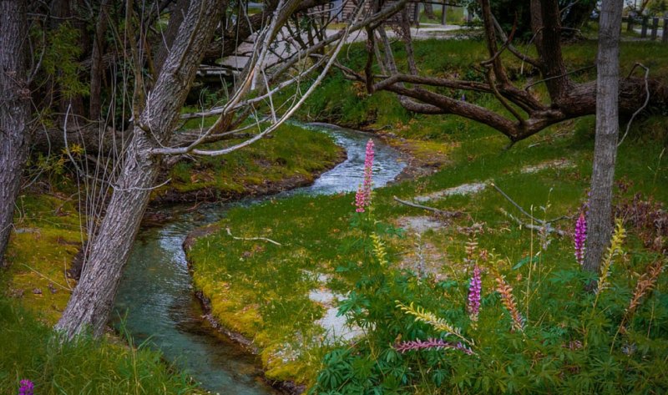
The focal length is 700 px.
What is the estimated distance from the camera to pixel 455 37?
26797 millimetres

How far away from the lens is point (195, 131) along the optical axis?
1380 centimetres

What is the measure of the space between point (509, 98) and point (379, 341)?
8.10 m

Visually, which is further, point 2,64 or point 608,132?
point 2,64

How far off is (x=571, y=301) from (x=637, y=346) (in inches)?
25.6

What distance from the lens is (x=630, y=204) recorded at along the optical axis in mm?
9398

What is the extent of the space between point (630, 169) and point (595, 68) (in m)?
8.44

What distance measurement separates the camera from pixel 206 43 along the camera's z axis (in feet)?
21.7

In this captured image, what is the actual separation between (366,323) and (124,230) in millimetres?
2456

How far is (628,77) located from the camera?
12.4 meters

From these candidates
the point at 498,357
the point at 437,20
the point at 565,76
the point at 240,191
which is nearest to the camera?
the point at 498,357

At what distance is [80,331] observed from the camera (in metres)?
6.30

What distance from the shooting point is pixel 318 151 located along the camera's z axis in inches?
736

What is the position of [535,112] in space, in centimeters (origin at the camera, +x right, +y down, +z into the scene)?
(368, -156, 1273)

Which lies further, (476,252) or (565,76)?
(565,76)

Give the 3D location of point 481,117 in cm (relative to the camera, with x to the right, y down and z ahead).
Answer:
(273, -148, 1291)

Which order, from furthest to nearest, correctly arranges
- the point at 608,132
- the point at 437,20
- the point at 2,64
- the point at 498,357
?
the point at 437,20, the point at 2,64, the point at 608,132, the point at 498,357

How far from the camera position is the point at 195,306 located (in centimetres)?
930

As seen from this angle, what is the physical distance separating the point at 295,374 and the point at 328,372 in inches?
53.2

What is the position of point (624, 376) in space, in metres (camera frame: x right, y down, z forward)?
(1.94, 1.19, 4.66)

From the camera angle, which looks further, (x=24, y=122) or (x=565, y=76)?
(x=565, y=76)

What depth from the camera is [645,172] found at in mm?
11062

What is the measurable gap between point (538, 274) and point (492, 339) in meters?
1.41
